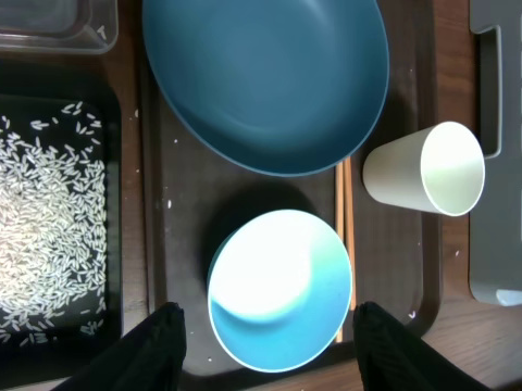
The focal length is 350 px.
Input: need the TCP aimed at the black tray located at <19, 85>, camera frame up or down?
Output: up
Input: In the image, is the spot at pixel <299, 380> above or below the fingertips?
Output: below
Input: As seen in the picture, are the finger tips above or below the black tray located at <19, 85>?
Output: below
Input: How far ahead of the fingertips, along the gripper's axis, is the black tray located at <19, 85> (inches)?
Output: 6.1 in
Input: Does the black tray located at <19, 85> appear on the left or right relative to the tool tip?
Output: left
